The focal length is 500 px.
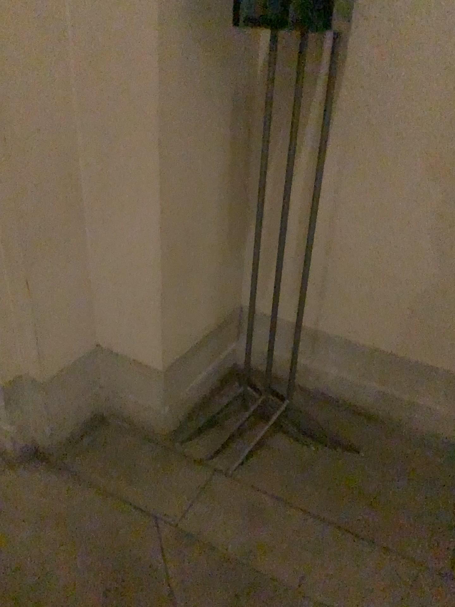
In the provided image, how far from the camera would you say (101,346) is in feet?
6.16

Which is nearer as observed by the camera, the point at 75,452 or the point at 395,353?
the point at 75,452

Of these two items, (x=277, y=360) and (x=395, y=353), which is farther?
(x=277, y=360)

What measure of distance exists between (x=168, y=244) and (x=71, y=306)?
411mm

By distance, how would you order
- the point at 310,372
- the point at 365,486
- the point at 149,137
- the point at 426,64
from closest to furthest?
the point at 149,137 → the point at 426,64 → the point at 365,486 → the point at 310,372

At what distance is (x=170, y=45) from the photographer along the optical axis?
131 cm

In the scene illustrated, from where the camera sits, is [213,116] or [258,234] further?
[258,234]

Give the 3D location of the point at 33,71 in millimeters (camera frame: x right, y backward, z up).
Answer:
(-511, -1325, 596)

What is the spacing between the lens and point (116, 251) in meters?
1.66

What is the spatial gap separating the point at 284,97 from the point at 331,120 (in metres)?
0.25

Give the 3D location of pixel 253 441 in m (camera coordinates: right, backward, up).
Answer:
(0.10, -1.92, -0.55)

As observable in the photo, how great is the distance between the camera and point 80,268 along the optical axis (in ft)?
5.66

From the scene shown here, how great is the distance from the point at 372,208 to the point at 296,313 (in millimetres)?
461

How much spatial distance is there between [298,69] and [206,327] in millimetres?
1011

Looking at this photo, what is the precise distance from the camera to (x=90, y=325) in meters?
1.86

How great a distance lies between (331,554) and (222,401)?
72cm

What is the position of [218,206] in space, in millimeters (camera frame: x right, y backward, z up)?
(-31, -1838, 332)

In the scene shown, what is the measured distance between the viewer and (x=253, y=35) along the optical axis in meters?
1.51

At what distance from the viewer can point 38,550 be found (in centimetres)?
150

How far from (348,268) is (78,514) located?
4.21ft

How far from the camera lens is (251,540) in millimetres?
1554

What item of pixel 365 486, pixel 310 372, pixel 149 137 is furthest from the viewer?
pixel 310 372

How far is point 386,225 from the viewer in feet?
5.86
